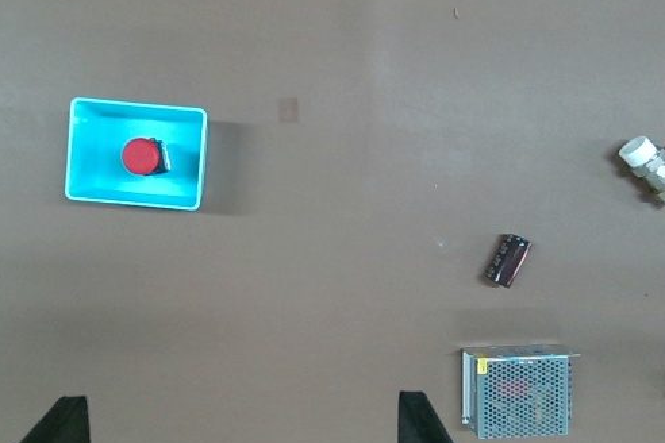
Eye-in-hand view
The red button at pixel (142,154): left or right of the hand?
left
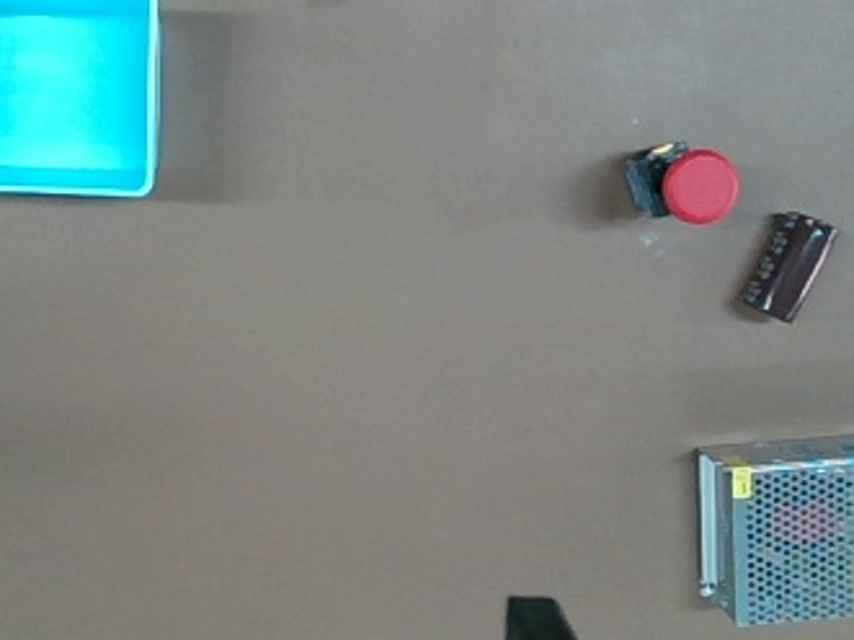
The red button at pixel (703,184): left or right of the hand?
right
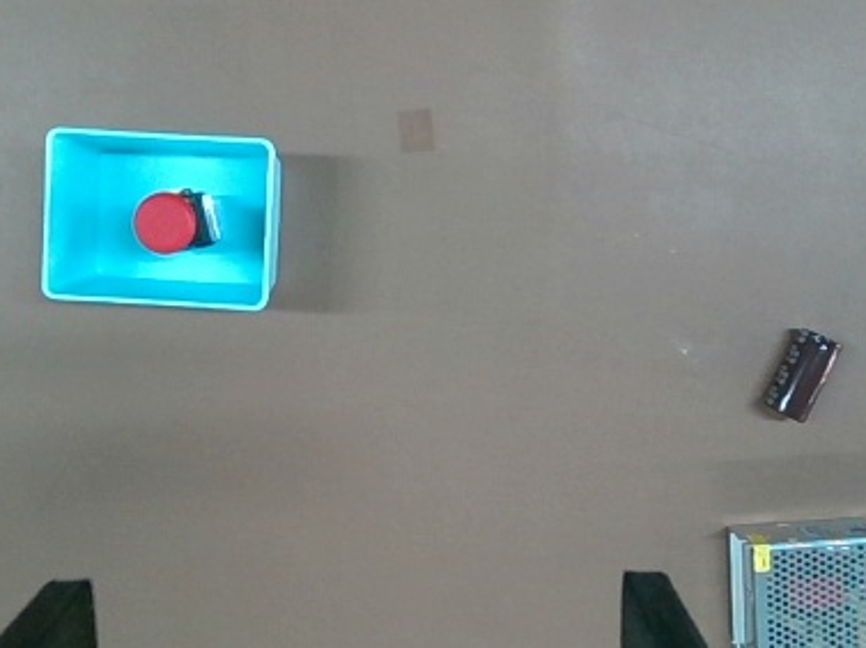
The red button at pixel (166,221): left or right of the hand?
left
